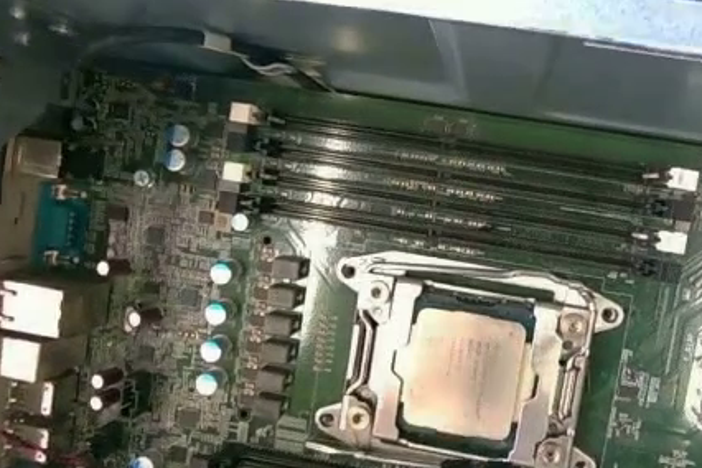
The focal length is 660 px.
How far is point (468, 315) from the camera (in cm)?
22.6
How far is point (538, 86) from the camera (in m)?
0.175
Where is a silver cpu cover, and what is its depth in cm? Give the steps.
Position in the image: (472, 353)
Edge pixels: (351, 350), (583, 384)
Apparent size = √((583 - 351)² + (384 - 350)²) = 234 px
Actual size ≈ 8.2 cm
Distance = focal length · actual size / apparent size = 660 · 8.2 / 234 = 23.1 cm
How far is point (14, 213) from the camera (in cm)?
22.4
